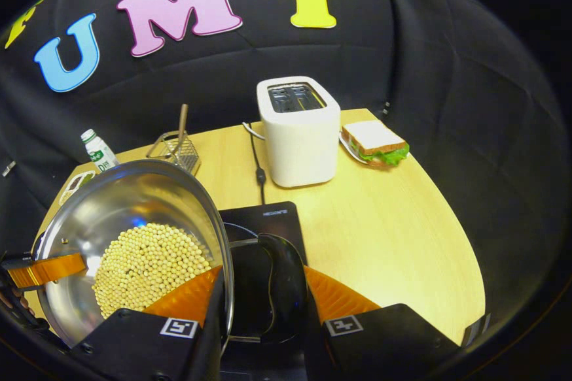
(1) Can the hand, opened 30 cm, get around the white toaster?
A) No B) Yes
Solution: B
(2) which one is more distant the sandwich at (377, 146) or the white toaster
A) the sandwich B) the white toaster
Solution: A
